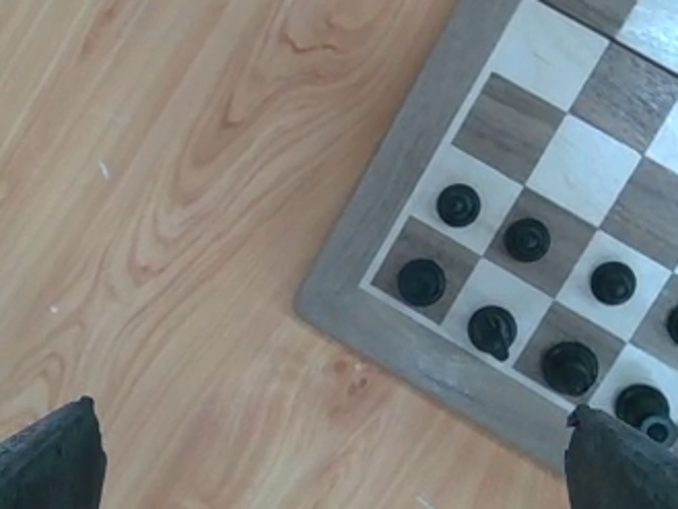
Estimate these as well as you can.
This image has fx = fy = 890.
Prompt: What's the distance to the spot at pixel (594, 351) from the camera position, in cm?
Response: Roughly 32.4 centimeters.

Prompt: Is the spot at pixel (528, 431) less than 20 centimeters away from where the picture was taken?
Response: No

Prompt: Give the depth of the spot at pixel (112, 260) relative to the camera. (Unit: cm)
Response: About 38.1 centimeters.

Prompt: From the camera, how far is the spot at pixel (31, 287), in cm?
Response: 38.7 centimeters.

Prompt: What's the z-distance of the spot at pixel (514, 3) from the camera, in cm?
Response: It's about 32.5 centimeters away.

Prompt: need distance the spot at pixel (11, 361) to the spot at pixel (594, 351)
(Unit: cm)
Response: Around 24.7 centimeters.

